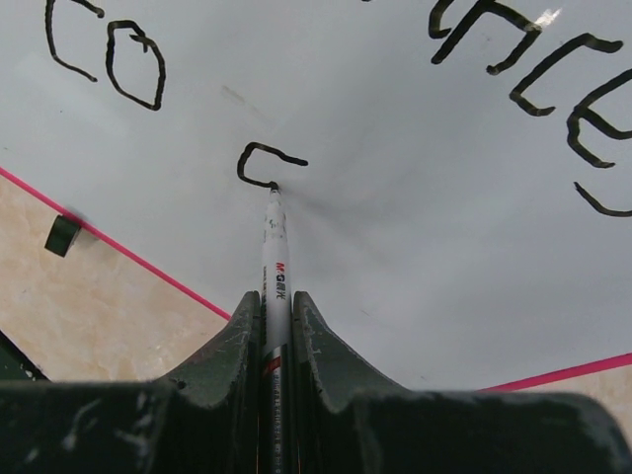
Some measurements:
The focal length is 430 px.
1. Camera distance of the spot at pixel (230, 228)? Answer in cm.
Approximately 21.2 centimeters.
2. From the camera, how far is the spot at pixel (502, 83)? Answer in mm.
The camera is 127 millimeters from the spot at pixel (502, 83).
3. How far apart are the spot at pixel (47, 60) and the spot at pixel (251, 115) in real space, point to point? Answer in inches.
Close to 3.6 inches.
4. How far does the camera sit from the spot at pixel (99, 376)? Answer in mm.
Somewhere near 297 millimeters.
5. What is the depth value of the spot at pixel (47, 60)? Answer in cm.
17.1 centimeters.
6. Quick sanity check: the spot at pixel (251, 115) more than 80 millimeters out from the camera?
Yes
